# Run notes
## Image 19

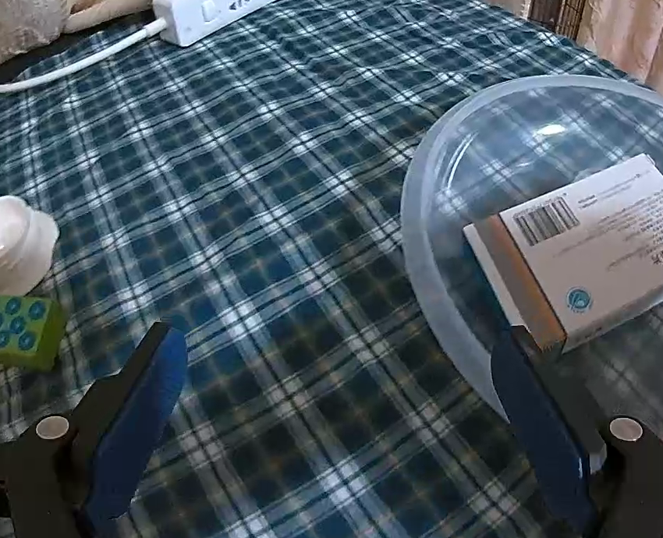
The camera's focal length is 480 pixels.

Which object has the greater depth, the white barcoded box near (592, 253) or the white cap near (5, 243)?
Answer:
The white cap.
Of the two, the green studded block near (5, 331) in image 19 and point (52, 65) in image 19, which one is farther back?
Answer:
Point (52, 65) in image 19.
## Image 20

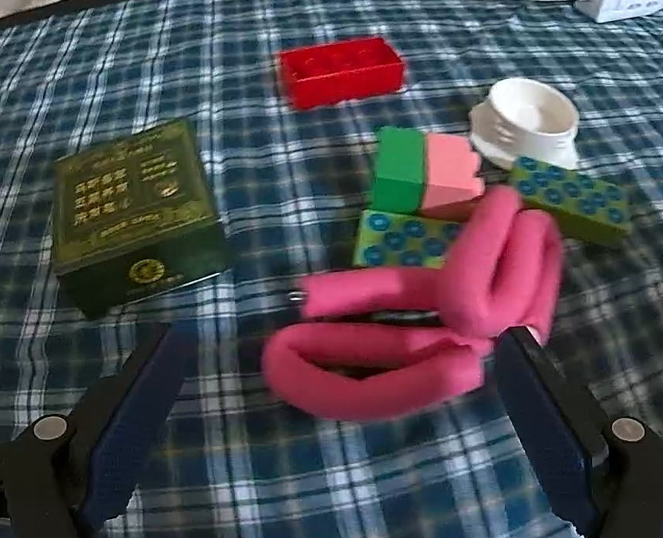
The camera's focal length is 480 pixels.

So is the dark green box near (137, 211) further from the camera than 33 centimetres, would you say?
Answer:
No.
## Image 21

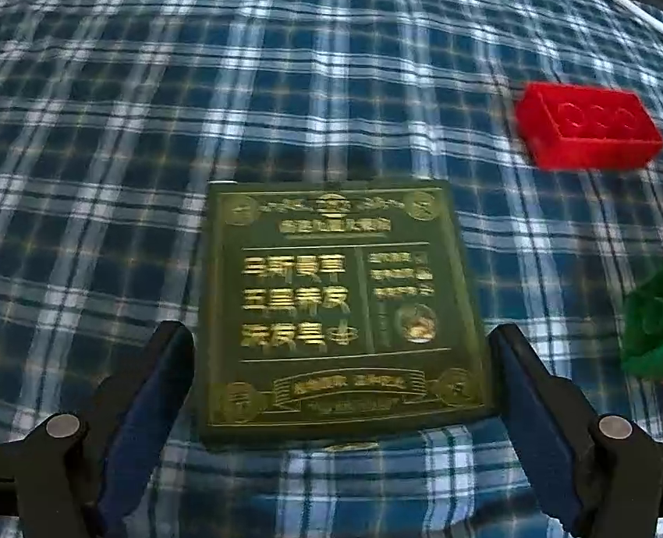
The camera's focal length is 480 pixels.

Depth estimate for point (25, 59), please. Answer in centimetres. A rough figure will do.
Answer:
About 17 centimetres.
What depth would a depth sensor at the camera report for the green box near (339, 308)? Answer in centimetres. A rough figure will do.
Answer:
About 11 centimetres.
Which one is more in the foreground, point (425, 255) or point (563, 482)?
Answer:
Point (563, 482).
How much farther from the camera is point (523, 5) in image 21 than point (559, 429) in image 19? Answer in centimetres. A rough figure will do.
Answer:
16 centimetres.
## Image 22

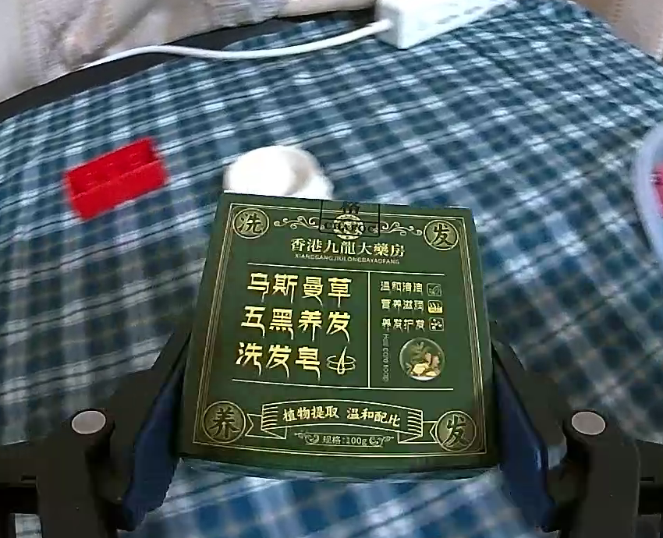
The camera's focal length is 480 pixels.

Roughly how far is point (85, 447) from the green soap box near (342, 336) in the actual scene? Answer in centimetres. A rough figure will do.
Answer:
About 6 centimetres.
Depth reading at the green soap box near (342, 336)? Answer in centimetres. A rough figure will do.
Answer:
About 10 centimetres.
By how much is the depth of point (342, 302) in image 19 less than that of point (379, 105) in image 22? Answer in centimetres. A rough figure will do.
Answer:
14 centimetres.
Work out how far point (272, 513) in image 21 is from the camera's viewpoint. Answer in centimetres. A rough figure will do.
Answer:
About 11 centimetres.
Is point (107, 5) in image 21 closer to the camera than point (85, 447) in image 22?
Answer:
No.
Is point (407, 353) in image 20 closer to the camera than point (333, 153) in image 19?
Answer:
Yes.
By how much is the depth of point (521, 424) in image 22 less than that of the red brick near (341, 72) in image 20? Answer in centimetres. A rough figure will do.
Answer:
16 centimetres.
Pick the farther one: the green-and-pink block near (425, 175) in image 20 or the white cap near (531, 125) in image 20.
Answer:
The white cap.
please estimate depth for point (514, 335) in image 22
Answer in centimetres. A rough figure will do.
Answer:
About 22 centimetres.
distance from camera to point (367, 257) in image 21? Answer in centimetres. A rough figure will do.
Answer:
About 11 centimetres.
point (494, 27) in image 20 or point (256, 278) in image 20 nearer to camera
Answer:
Point (256, 278) in image 20.
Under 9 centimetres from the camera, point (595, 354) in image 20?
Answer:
No.
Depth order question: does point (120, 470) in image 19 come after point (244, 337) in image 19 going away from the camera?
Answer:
No.
